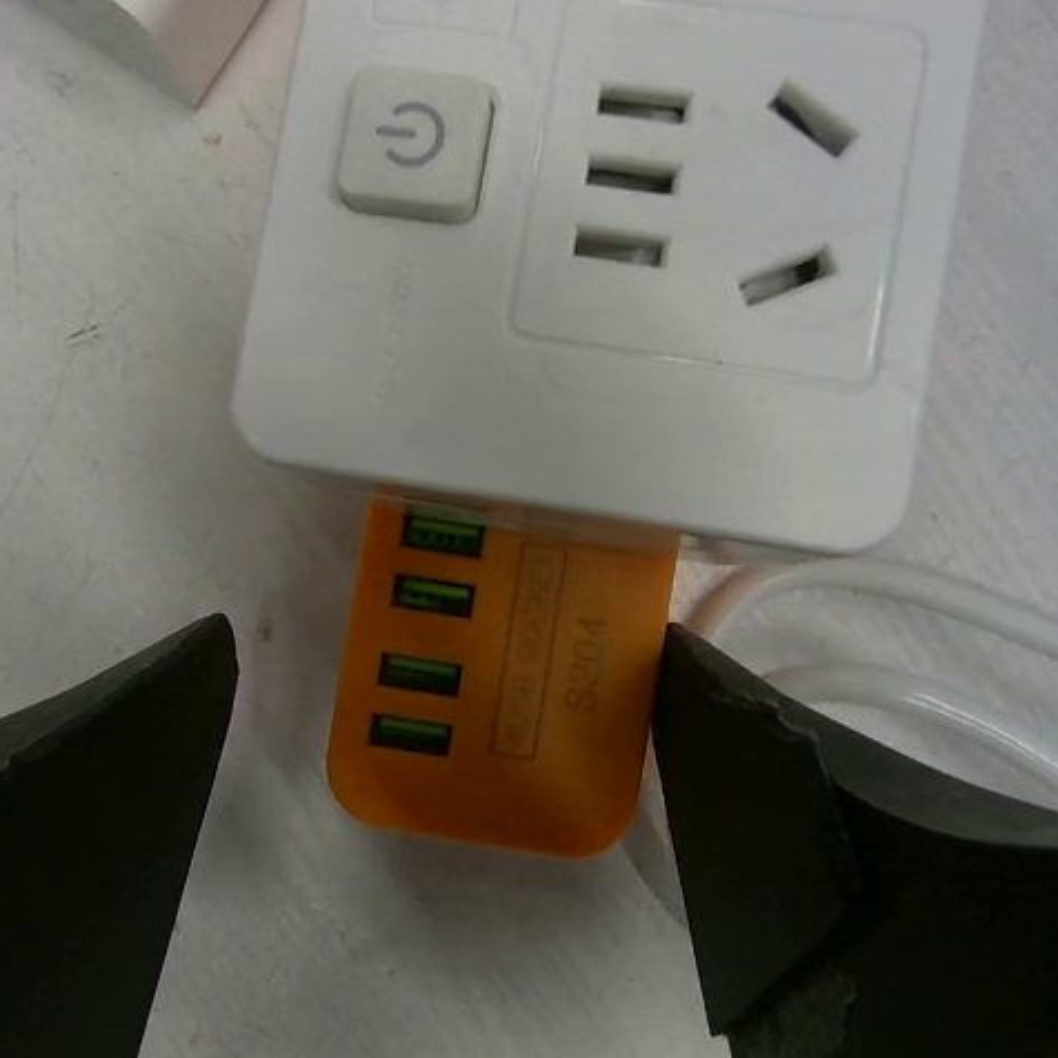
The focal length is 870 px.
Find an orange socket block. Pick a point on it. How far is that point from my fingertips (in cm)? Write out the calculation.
Where the fingertips would meet: pixel (437, 643), depth ~ 14.9 cm
Orange socket block: pixel (501, 645), depth ~ 13.3 cm
Ahead = object depth - fingertip depth = 13.3 - 14.9 = -1.6 cm
Right of the fingertips ~ 1.0 cm
Down from the fingertips ~ -0.2 cm
Straight-line distance = sqrt(ahead**2 + right**2 + down**2) = sqrt((-1.6)**2 + 1.0**2 + (-0.2)**2) = 1.9 cm
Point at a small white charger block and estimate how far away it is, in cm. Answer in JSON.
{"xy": [178, 43], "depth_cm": 14.7}
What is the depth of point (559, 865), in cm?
16.4
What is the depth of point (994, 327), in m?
0.164
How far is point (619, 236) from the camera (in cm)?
7.4
